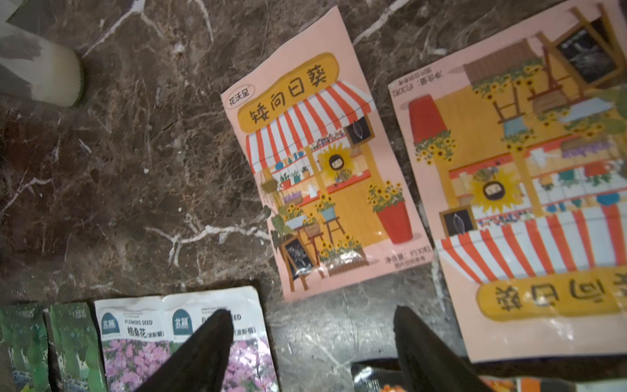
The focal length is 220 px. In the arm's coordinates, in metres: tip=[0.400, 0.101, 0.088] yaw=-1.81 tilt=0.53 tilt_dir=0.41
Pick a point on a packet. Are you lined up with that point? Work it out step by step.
Packet: pixel (147, 325)
Where the gripper would land: (346, 263)
Error right in the picture ~ -0.212 m
Error up in the picture ~ -0.087 m
Picture right, in the arm's axes = (cos(yaw), sin(yaw)) = (cos(-1.81), sin(-1.81)) = (-0.237, -0.972)
Picture up, in the arm's axes = (-sin(yaw), cos(yaw)) = (0.972, -0.237)
Move = error right * picture right + error up * picture up = -0.212 * (-0.237, -0.972) + (-0.087) * (0.972, -0.237) = (-0.034, 0.227) m
Target = tip + move = (0.400, 0.101) + (-0.034, 0.227) = (0.366, 0.328) m
Distance to move = sqrt((-0.034)**2 + 0.227**2) = 0.230 m
Lined up (within 0.02 m)? 0.230 >= 0.02, so no
